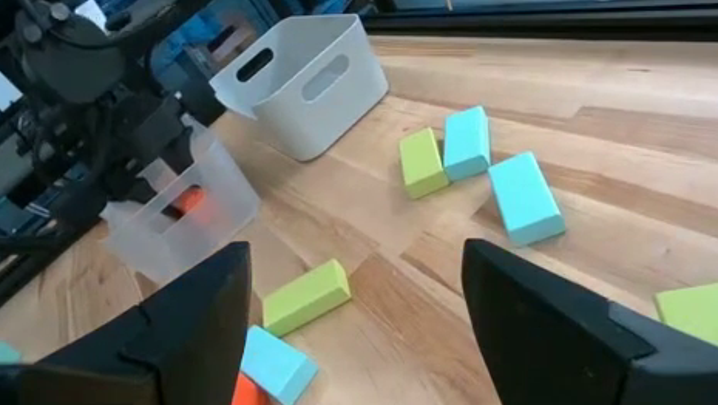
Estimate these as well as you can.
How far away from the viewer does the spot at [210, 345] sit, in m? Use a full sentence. The camera is separated from the spot at [210, 345] by 0.075 m.
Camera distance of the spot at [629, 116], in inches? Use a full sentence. The spot at [629, 116] has a depth from the camera of 12.8 in.
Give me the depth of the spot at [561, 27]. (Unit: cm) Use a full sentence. Measured from the camera, the spot at [561, 27] is 42.3 cm away.
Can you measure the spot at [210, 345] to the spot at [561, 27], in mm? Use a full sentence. Going straight from the spot at [210, 345] to the spot at [561, 27] covers 430 mm.
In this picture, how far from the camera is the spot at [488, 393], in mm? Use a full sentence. The distance from the camera to the spot at [488, 393] is 249 mm.
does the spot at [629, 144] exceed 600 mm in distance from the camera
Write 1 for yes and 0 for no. 0
